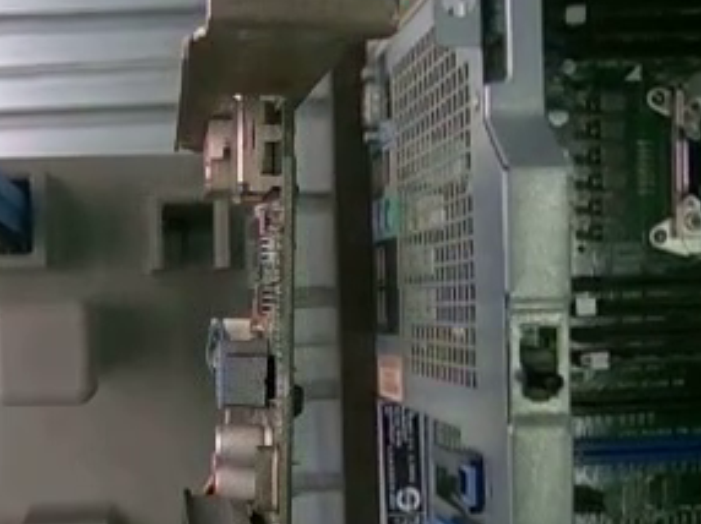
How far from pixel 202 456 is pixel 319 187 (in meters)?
0.12

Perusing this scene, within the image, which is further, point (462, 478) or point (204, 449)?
point (204, 449)

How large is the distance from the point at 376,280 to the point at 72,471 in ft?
0.49

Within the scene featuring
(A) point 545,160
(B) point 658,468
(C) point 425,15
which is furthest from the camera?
(B) point 658,468

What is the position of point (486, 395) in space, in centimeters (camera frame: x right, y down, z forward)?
(3.7, 3.7, 27.3)

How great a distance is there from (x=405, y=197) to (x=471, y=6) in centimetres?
9.6

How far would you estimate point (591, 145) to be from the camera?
421 millimetres

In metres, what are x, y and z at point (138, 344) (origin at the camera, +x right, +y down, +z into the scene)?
(-0.089, 0.034, 0.398)

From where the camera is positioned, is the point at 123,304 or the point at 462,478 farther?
the point at 123,304

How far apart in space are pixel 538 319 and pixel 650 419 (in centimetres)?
18.8

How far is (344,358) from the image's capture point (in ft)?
1.32

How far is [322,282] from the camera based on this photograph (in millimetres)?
418

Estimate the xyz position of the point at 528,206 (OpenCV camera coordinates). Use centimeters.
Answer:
(4.4, -1.3, 25.8)

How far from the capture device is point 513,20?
0.28 m

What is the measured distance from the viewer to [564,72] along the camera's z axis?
419 millimetres

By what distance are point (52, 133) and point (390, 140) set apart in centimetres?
14.2

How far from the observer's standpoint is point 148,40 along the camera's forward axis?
41.1cm

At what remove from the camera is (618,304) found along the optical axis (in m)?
0.42

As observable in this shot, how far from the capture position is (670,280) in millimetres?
425

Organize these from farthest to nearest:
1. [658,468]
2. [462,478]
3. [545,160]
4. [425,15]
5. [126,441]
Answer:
[658,468] → [126,441] → [425,15] → [462,478] → [545,160]

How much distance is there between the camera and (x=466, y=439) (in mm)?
292

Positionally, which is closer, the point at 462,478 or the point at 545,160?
the point at 545,160

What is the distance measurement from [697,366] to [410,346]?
14.3 centimetres
